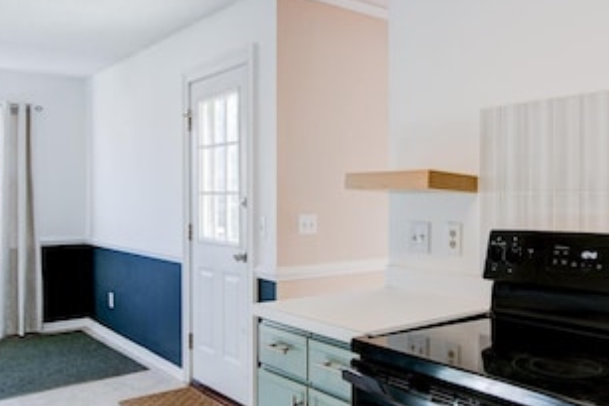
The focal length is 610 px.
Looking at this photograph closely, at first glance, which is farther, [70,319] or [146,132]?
[70,319]

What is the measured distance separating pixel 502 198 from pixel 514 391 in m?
1.01

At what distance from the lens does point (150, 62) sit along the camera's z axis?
4989 mm

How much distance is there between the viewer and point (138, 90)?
5203 millimetres

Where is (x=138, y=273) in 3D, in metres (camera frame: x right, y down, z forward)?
(-1.27, 0.57, 5.17)

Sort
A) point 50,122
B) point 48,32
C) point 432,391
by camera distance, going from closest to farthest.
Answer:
point 432,391 < point 48,32 < point 50,122

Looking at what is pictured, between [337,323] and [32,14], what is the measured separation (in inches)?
134

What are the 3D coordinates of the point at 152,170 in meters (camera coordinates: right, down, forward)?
(-1.11, -0.24, 4.94)

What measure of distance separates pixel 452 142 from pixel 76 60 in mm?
4179

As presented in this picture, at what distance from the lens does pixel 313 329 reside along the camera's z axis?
1844 mm

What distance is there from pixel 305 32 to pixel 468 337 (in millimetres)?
2276

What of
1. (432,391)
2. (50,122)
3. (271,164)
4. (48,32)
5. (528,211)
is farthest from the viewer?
(50,122)

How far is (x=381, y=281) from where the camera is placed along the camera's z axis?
12.0 ft

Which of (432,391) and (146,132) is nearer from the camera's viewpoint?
(432,391)

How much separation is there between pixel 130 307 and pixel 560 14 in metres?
4.33

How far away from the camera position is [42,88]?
6.19m

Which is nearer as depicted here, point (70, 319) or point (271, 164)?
point (271, 164)

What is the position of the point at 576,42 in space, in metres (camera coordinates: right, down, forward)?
(0.85, -0.50, 1.82)

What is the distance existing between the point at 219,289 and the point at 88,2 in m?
1.87

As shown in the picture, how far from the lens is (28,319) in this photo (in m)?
6.01

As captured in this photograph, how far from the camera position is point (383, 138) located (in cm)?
368

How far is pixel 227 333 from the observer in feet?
12.7

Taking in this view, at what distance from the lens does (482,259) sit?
6.93 ft
